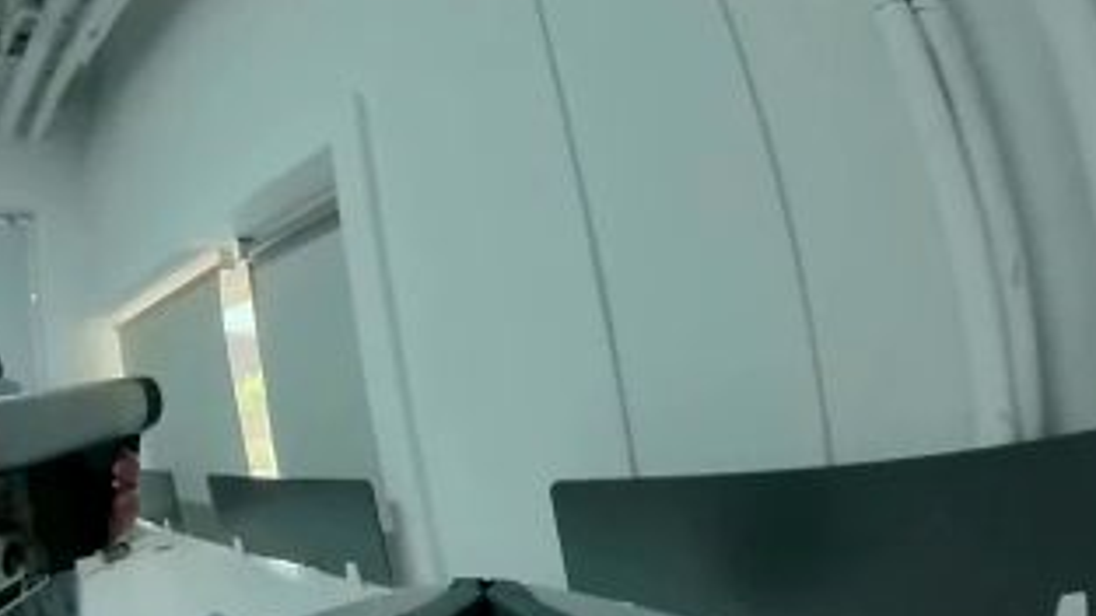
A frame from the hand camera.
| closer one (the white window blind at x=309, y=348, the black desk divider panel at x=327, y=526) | The black desk divider panel. |
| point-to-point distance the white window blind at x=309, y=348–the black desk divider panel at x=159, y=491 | 92.8 centimeters. |
